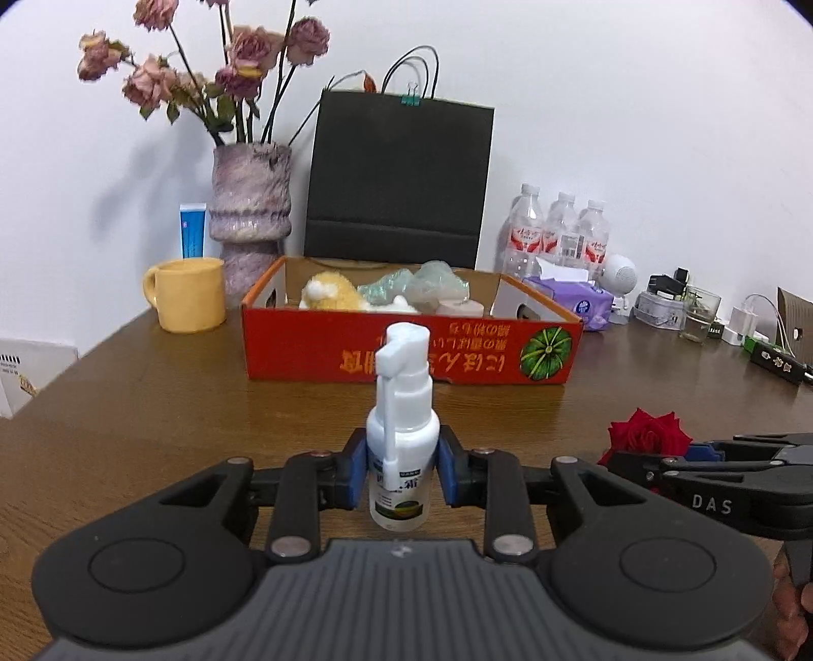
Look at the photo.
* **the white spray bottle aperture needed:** 25 millimeters.
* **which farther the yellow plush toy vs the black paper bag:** The black paper bag.
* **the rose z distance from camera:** 192 millimeters.
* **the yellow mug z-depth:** 396 millimeters.
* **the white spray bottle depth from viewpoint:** 123 millimeters.
